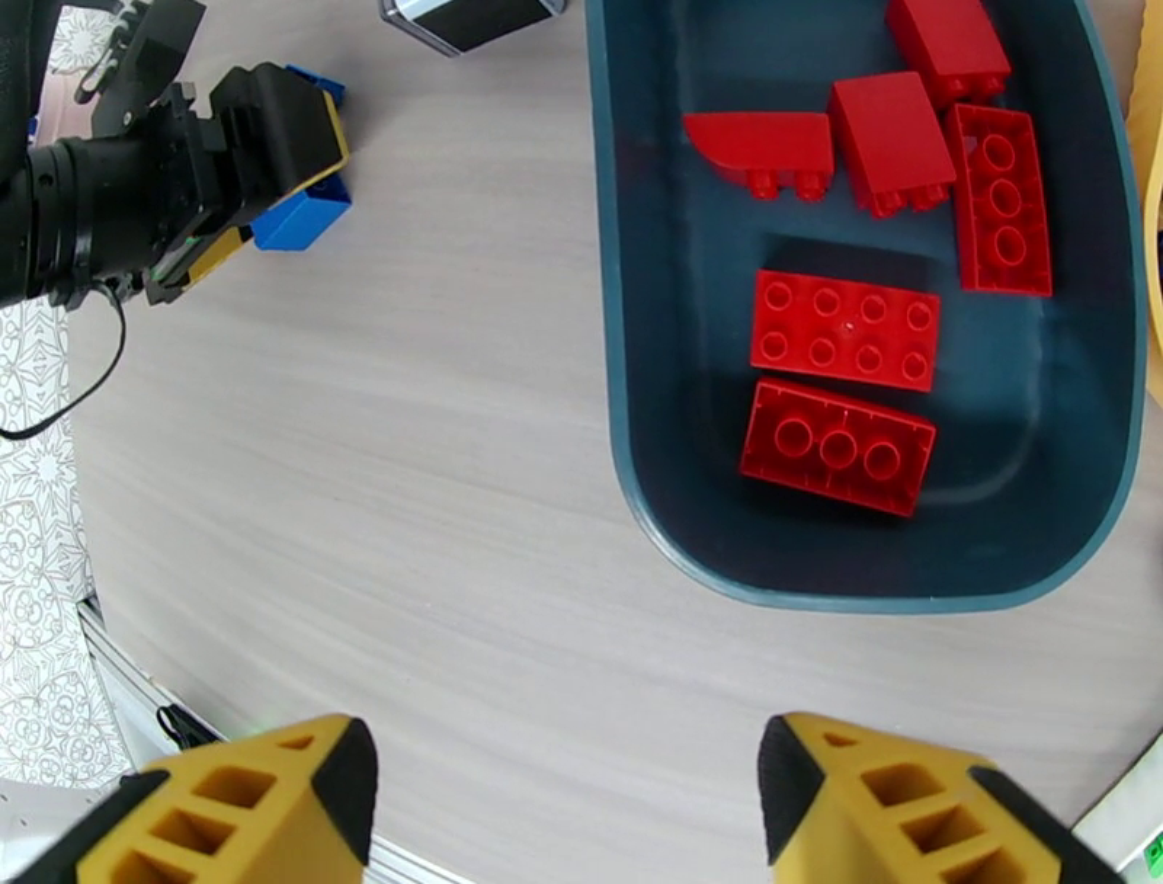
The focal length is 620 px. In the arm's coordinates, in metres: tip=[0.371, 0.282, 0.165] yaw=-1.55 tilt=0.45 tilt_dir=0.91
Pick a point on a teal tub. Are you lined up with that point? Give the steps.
Teal tub: at (1047, 495)
Where the gripper would land: (690, 568)
Offset right in the picture ≈ 0.121 m
Offset up in the picture ≈ 0.016 m
Picture right, in the arm's axes = (cos(yaw), sin(yaw)) = (cos(-1.55), sin(-1.55)) = (0.021, -1.000)
Picture up, in the arm's axes = (-sin(yaw), cos(yaw)) = (1.000, 0.021)
Move = offset right · picture right + offset up · picture up = 0.121 · (0.021, -1.000) + 0.016 · (1.000, 0.021) = (0.019, -0.121) m
Target = tip + move = (0.371, 0.282) + (0.019, -0.121) = (0.390, 0.161) m
Distance to move = √(0.019² + (-0.121)²) = 0.122 m
Lined up (within 0.02 m)? 0.122 ≥ 0.02, so no
